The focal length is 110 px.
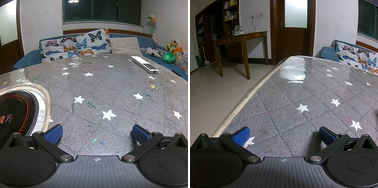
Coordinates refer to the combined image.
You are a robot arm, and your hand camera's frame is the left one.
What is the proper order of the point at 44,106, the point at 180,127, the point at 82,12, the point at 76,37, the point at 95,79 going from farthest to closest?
the point at 82,12 > the point at 76,37 > the point at 95,79 > the point at 44,106 > the point at 180,127

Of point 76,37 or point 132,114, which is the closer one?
point 132,114

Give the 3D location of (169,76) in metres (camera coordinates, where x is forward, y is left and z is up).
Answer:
(0.315, -0.273, 0.066)

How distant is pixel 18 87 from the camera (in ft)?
0.896

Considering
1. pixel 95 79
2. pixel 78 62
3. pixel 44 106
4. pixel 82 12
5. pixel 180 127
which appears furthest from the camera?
pixel 82 12

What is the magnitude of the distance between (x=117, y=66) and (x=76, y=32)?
1.794 meters

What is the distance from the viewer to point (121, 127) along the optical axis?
0.153 m

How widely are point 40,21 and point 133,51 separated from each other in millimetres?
1741

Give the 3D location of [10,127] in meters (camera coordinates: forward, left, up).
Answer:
(0.154, 0.163, -0.061)

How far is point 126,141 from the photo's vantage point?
0.438ft

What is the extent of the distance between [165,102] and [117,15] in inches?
115.07

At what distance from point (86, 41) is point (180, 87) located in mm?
1582

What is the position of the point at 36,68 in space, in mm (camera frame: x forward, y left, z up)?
(384, 236, 108)

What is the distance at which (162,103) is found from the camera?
19.6cm

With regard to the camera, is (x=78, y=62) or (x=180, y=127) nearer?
(x=180, y=127)

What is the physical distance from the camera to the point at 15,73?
0.367m

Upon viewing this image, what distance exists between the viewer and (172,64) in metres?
1.457

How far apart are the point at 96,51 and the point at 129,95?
1.550 m

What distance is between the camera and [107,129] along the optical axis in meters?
0.153

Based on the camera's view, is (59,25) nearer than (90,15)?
Yes

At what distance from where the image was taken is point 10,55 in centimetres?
167.9

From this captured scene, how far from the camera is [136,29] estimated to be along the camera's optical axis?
7.789 ft

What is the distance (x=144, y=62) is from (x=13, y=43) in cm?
242.0
